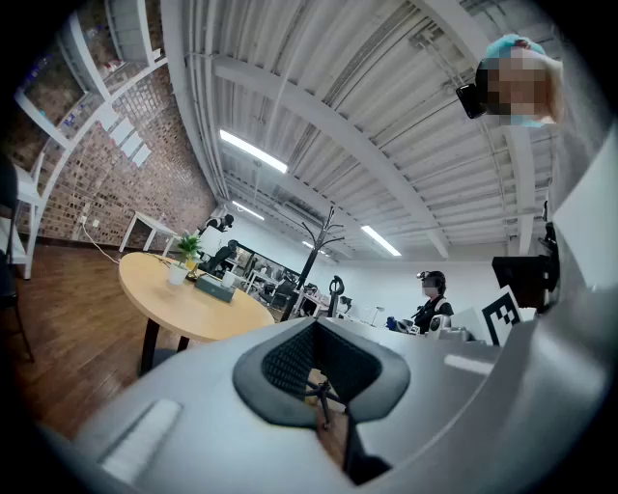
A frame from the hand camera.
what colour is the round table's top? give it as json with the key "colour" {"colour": "light brown"}
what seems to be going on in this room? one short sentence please a few people seem to be working in a workshop or office space, some of them wearing gear on their heads.
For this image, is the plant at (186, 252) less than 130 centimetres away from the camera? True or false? true
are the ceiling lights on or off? they're on
